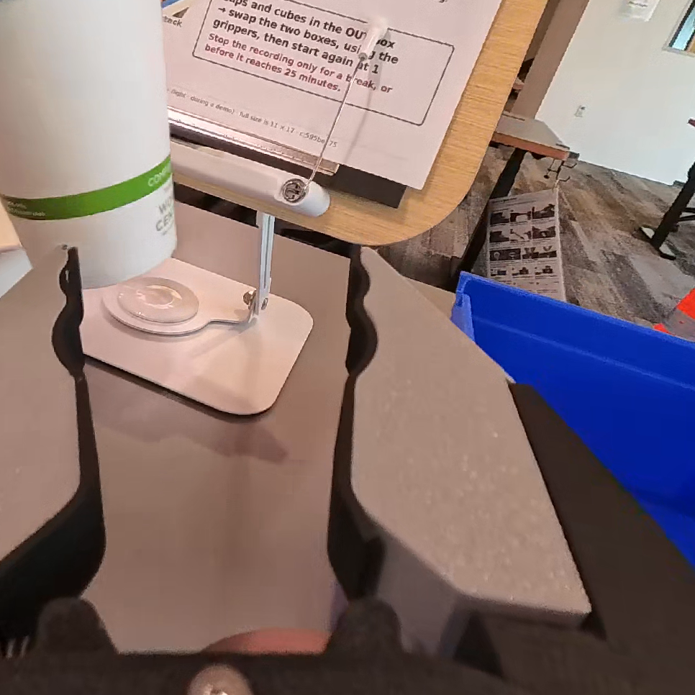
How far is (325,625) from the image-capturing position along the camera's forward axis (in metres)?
0.269

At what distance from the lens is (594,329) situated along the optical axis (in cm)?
39.7

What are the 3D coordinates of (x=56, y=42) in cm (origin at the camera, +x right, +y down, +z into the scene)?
(-8.4, -8.8, 14.6)

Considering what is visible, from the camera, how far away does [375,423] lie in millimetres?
87

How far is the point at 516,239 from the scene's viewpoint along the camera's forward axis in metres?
2.380

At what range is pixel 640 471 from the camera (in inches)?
17.11

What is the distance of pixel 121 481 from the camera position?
286 millimetres

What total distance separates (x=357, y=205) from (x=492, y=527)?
0.240m

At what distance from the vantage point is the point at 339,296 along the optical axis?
1.795ft

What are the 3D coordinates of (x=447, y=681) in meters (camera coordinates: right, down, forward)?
(0.008, 0.029, 0.057)

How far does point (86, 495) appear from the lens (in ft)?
0.224
